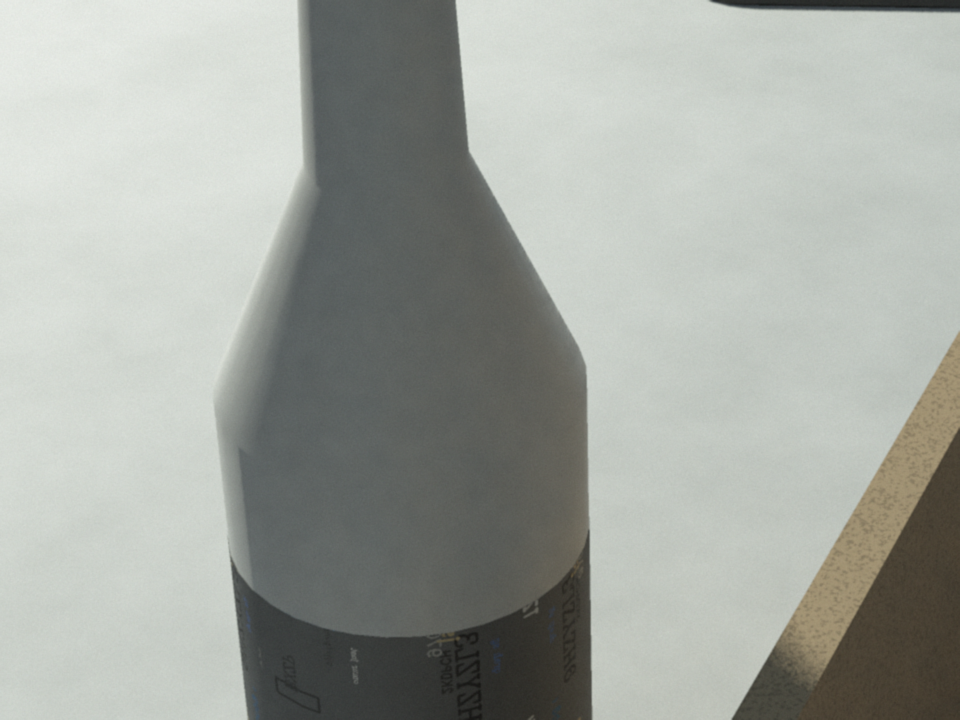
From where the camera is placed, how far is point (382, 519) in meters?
0.50

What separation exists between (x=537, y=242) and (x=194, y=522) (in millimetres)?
194

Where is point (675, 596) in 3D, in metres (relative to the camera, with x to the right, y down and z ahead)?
(0.057, 0.069, 0.762)

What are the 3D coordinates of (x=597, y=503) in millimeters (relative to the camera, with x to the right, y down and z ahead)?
(36, 44, 801)

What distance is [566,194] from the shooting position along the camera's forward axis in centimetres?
96.1

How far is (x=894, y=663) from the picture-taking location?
0.53 metres

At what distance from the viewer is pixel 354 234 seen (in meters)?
0.49

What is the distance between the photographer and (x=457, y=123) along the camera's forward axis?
0.49 metres

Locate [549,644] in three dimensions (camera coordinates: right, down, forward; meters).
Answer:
(0.014, 0.058, 0.534)

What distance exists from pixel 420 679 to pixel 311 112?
11.8 cm

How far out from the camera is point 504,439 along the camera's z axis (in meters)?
0.50

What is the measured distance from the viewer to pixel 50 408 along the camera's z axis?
85.5 cm

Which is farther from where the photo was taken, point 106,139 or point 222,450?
point 106,139

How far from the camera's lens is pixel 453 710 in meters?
0.53

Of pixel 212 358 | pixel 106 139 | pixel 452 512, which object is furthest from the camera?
pixel 106 139

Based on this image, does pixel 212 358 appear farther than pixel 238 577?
Yes

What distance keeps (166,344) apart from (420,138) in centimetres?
41.6

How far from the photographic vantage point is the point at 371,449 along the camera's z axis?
1.623 ft

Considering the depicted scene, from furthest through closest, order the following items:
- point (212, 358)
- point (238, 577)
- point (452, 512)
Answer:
point (212, 358), point (238, 577), point (452, 512)

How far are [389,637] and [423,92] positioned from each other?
0.11 m

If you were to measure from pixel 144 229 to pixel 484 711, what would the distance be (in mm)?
454

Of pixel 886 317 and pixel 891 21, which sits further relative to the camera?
pixel 891 21

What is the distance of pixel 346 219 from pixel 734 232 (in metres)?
0.46
